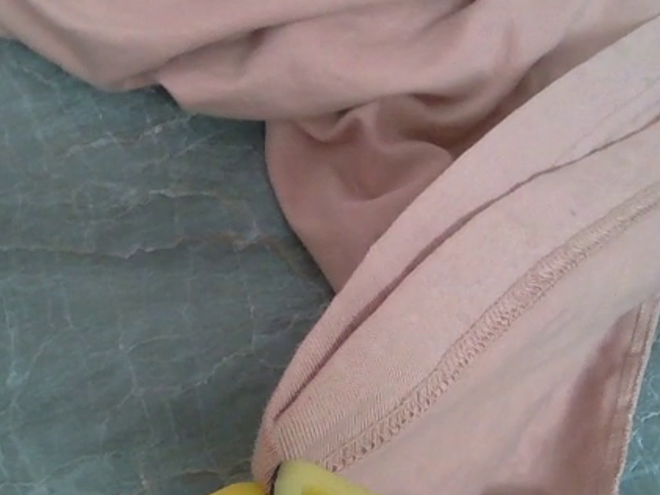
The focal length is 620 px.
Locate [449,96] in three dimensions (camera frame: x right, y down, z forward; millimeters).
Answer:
(41, -53, 225)

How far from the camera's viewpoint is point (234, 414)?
0.20 metres

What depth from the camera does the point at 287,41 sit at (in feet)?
0.68

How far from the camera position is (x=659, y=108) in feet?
0.71

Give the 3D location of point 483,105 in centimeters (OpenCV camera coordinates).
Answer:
(5.4, -5.0, 22.8)

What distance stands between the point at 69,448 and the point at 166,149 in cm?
11.0

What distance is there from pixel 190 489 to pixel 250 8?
6.22 inches

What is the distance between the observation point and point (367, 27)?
0.712 feet

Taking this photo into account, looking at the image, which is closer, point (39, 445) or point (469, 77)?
point (39, 445)

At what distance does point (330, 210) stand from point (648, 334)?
12.6 centimetres

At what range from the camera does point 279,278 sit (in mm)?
221

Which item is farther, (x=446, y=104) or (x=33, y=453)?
(x=446, y=104)

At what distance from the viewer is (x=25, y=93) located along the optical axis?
21.5 cm

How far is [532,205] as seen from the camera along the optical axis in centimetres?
16.7

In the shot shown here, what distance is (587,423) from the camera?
22.7 cm

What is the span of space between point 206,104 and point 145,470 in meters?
0.12

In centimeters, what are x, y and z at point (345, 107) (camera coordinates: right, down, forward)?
(0.5, -4.8, 21.7)

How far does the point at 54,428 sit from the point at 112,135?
0.343 feet

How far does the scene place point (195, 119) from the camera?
23.0 centimetres
